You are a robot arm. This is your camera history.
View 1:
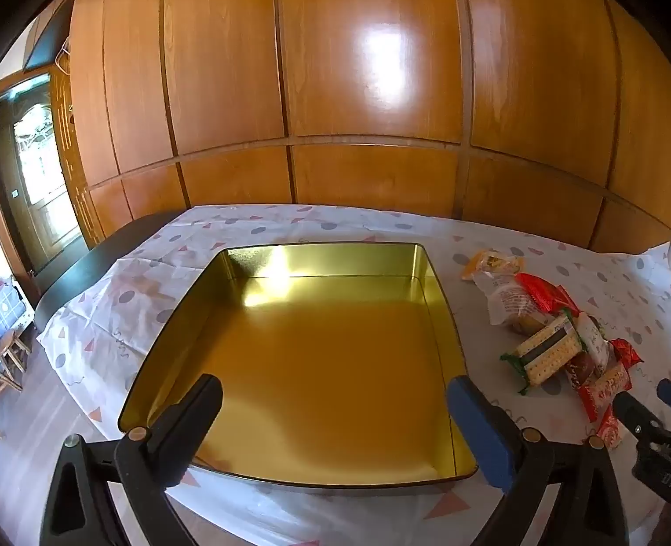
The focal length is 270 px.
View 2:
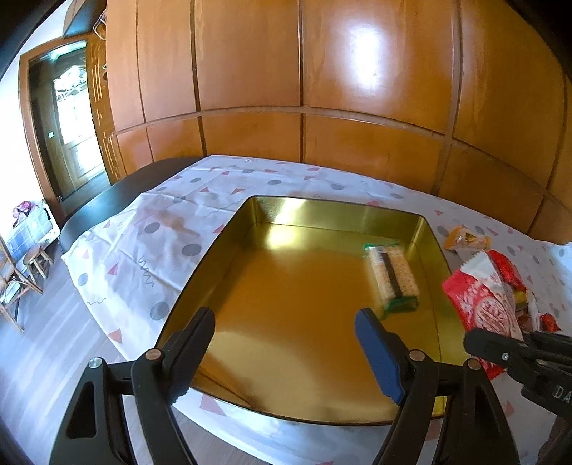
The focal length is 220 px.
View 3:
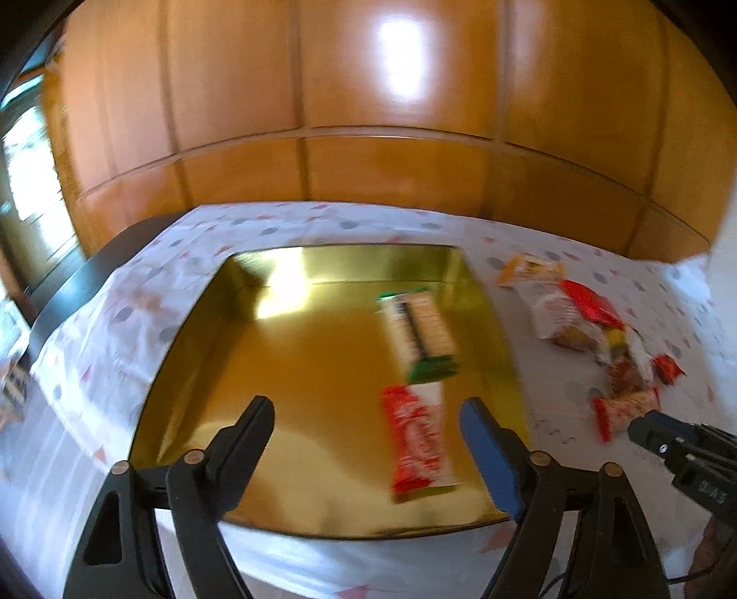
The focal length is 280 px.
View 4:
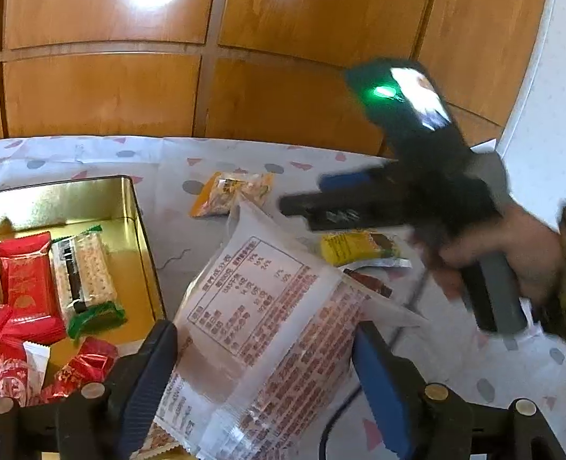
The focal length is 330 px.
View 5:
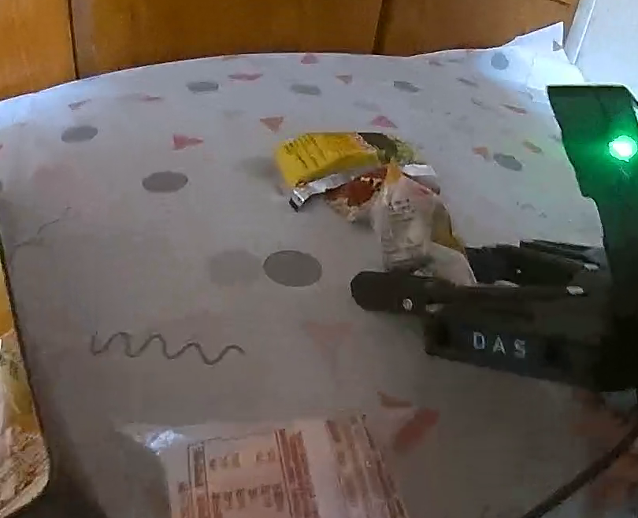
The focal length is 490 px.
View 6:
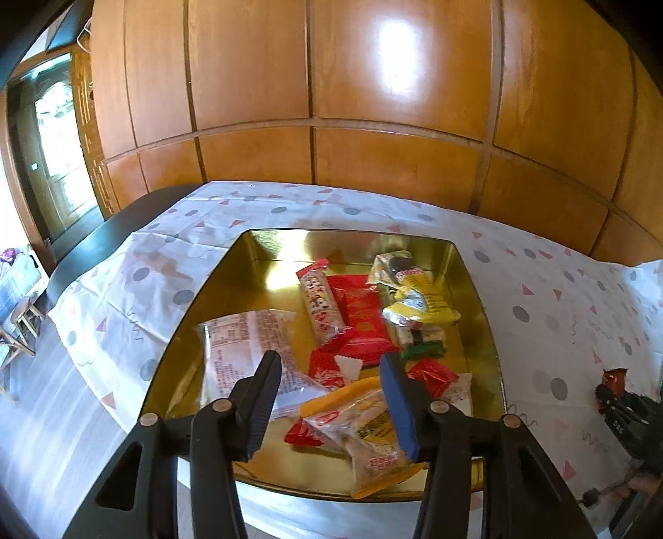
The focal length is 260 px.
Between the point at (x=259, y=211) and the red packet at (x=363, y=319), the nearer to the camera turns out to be the red packet at (x=363, y=319).
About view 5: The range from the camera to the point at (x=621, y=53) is 66.6 centimetres.
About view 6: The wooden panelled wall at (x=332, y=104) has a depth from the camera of 44.1 centimetres.
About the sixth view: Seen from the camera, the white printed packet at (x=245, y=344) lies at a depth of 17.8 centimetres.
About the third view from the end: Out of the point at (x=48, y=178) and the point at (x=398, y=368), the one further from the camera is the point at (x=48, y=178).
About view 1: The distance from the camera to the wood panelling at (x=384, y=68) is 41.8 centimetres.
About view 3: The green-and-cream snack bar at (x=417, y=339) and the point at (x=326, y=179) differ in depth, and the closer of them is the green-and-cream snack bar at (x=417, y=339).
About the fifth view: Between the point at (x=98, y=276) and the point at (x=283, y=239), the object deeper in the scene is the point at (x=283, y=239).
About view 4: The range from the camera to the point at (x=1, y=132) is 42.2 centimetres.
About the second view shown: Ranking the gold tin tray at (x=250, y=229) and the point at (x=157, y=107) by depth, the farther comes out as the point at (x=157, y=107).
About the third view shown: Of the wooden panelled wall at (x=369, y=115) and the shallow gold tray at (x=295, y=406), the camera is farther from the wooden panelled wall.
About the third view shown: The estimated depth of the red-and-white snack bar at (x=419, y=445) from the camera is 17.8 centimetres.
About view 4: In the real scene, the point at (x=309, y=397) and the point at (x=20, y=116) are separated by 63.2 centimetres, point to point.
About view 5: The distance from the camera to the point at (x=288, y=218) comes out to 29.2 centimetres.
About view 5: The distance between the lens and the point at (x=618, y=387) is 13.6 centimetres.
